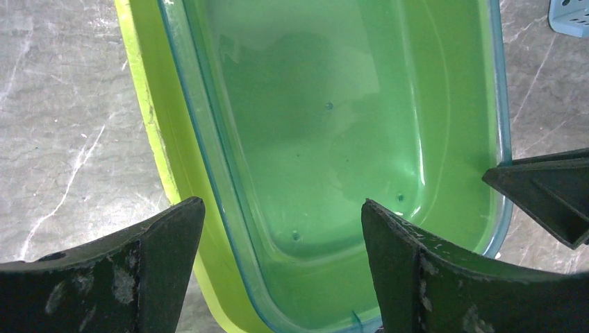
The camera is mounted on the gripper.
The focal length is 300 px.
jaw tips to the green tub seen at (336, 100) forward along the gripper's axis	17 cm.
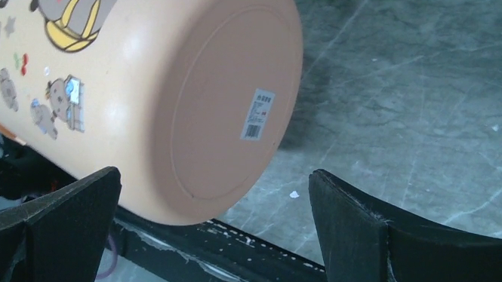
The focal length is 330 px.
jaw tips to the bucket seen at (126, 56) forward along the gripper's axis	6 cm.
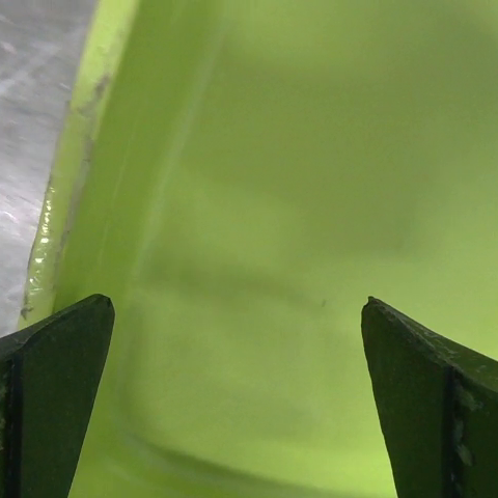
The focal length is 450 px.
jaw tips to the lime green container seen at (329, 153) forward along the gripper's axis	8 cm.
